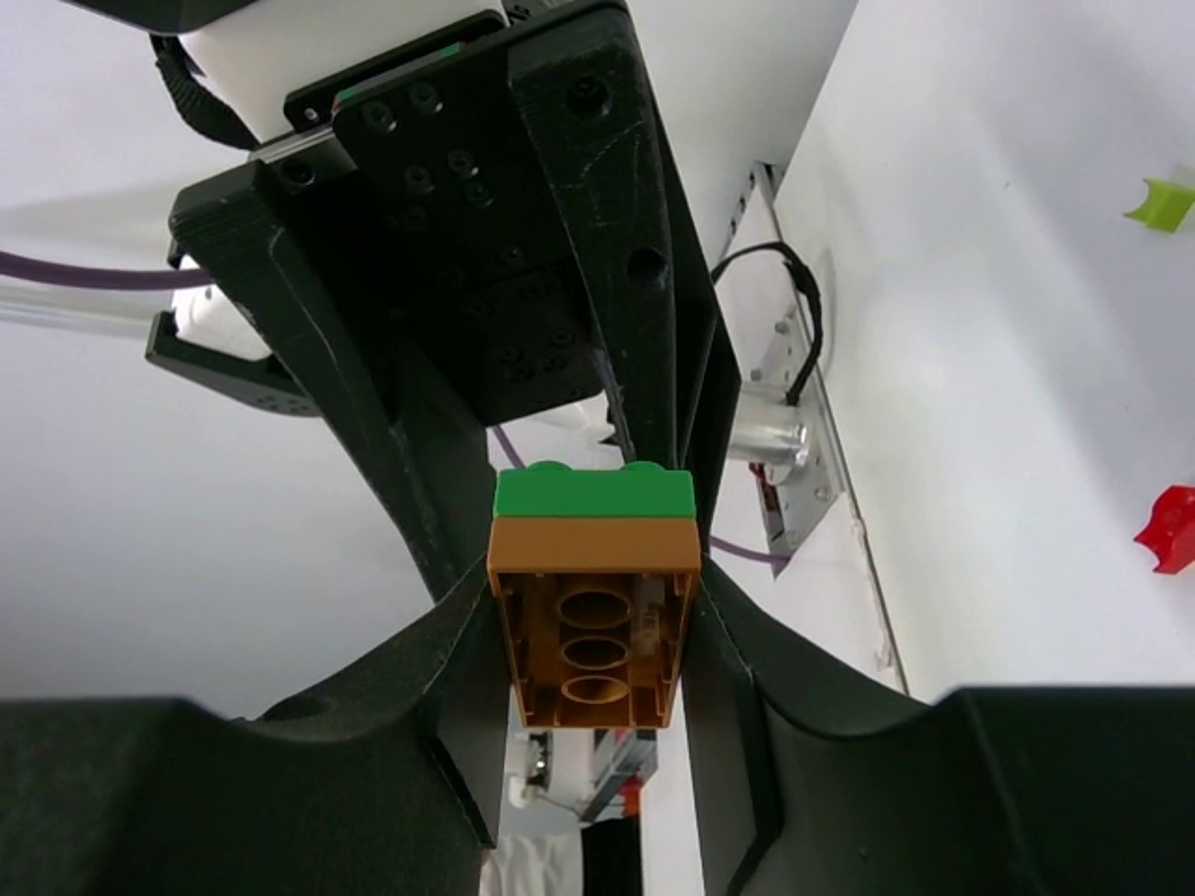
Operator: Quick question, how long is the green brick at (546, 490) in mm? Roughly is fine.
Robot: approx. 31 mm
